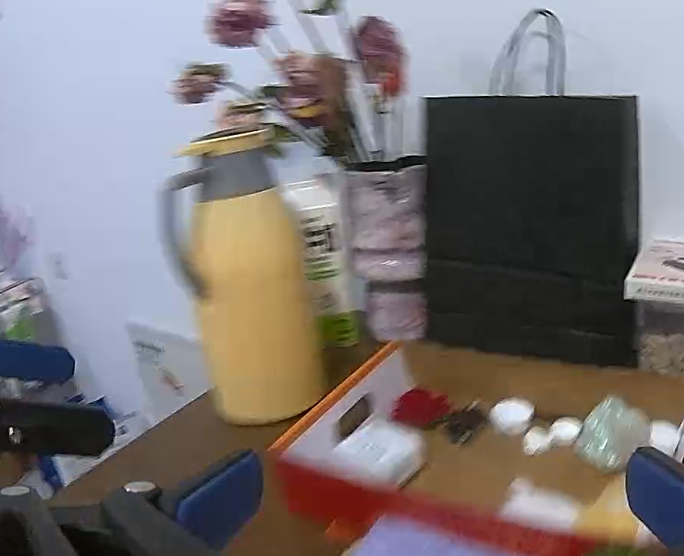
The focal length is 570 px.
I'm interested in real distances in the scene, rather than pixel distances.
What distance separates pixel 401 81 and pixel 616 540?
0.447 m

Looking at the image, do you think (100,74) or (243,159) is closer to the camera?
(243,159)

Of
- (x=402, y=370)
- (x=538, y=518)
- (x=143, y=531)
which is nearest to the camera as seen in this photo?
(x=143, y=531)

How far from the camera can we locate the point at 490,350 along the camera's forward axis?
68.9cm

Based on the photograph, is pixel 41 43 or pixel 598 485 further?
pixel 41 43

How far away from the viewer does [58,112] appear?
55.19 inches

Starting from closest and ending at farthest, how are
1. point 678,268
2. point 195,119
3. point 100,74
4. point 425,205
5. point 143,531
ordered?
point 143,531 → point 678,268 → point 425,205 → point 195,119 → point 100,74

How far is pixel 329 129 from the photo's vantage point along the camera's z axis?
2.183 feet

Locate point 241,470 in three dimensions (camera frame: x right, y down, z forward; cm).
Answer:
(-2.2, 3.9, 11.4)

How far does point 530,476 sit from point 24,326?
5.634 ft

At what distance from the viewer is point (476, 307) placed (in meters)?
0.687

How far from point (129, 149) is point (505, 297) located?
945 mm

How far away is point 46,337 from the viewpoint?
1.776 meters

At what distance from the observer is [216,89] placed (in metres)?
0.783

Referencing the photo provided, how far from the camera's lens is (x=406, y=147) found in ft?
2.386

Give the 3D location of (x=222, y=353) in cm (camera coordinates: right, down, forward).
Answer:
(-13.2, 8.0, 61.3)

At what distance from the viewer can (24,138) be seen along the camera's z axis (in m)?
1.588

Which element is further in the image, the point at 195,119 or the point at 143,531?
the point at 195,119

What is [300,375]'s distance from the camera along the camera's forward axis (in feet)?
2.069

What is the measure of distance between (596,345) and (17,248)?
1958 mm

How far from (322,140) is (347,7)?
0.227m

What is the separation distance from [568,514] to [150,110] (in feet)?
3.628

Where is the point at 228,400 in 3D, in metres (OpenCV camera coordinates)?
(-0.133, 0.137, 0.634)
